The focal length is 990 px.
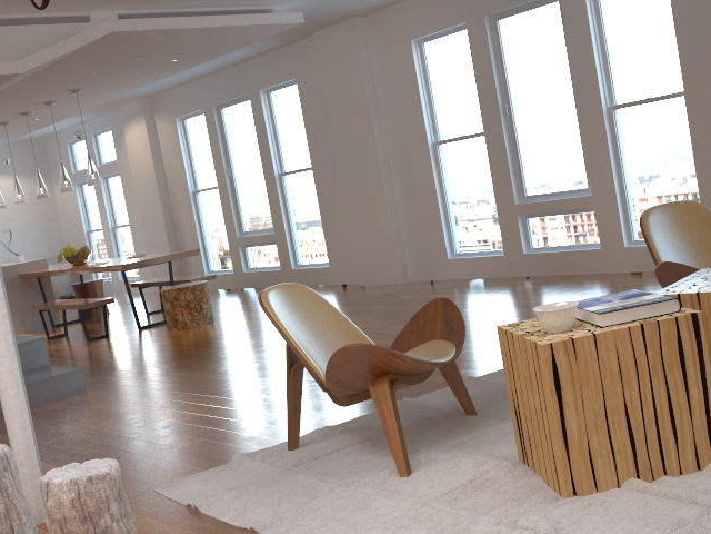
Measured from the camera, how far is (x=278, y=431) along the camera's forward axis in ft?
15.7

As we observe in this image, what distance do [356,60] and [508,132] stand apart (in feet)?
6.45

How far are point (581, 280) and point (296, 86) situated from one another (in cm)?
455

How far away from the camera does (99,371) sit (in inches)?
305

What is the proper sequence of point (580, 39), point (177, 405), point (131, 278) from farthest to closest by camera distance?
point (131, 278) > point (580, 39) > point (177, 405)

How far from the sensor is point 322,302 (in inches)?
174

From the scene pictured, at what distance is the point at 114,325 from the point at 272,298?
23.4ft

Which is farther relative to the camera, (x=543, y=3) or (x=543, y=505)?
(x=543, y=3)

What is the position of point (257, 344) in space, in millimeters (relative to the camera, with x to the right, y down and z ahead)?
(-765, 600, 7681)

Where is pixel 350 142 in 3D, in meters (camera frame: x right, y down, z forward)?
(-0.05, -1.28, 10.18)

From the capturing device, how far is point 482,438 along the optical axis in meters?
4.01

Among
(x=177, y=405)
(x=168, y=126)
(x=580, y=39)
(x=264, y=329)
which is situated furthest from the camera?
(x=168, y=126)

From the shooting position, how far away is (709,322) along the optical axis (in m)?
3.53

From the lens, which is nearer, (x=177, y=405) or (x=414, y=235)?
(x=177, y=405)

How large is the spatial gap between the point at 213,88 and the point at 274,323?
865 centimetres

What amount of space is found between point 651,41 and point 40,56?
455cm

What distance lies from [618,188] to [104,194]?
9488 mm

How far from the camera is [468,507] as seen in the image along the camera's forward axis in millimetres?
3258

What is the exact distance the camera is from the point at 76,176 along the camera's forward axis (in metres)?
15.9

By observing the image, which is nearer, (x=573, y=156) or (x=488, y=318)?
(x=488, y=318)

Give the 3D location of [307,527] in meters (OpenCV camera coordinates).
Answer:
(-0.16, 0.88, 3.35)

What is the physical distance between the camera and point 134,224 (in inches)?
575

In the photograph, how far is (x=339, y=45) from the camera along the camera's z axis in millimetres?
10012
